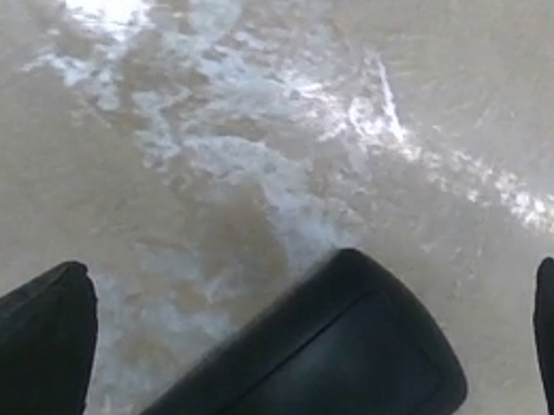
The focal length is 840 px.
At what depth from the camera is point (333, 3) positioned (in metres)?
0.205

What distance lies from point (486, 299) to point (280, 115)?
68 millimetres

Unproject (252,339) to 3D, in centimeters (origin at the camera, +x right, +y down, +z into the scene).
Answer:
(-0.5, 3.0, 19.3)

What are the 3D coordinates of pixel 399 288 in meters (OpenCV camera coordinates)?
(0.028, 0.019, 0.193)

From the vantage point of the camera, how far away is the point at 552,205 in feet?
0.675

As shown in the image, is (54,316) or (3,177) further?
(3,177)

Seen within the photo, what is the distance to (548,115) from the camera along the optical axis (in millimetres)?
205

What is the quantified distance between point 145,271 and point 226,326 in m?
0.024

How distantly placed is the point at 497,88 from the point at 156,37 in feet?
0.279

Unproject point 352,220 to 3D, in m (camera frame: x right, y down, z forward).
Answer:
(0.019, 0.003, 0.206)

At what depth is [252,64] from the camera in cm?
20.6

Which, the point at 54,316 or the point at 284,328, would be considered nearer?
the point at 54,316

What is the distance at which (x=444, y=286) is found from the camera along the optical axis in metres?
0.206

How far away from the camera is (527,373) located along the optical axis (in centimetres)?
20.6

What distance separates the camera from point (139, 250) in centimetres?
20.6

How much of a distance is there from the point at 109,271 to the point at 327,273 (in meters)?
0.054

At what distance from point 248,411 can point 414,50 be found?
0.095 meters

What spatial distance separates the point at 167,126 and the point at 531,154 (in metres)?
0.090

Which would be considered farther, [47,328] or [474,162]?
[474,162]

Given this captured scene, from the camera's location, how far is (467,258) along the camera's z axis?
0.206 meters

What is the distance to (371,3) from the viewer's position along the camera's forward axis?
0.674ft
